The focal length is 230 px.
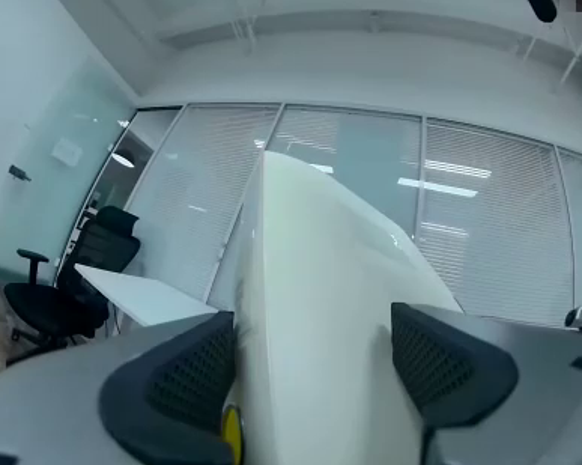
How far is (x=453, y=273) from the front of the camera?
1.01 m

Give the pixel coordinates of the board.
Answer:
(315, 361)

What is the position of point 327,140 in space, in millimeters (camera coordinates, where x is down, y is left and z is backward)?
(-609, -238, -1406)

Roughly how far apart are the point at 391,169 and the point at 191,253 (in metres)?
1.36

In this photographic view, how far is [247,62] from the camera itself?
1835 millimetres

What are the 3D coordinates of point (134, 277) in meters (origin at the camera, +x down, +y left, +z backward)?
(0.282, 0.890, -1.188)

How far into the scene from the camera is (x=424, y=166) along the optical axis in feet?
3.87

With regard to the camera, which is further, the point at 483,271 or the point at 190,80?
the point at 190,80

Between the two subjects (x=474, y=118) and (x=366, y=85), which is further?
(x=366, y=85)

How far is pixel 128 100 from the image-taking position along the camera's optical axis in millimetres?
1993

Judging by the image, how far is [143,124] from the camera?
2072 millimetres

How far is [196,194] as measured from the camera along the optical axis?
1.55 metres

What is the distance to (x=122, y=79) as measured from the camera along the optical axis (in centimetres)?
184.3

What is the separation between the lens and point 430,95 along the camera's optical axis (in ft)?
4.16

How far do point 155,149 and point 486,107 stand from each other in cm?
272.6

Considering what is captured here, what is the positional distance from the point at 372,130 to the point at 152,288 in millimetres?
1638

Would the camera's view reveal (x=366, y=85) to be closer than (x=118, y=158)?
Yes

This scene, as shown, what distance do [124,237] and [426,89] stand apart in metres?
2.41
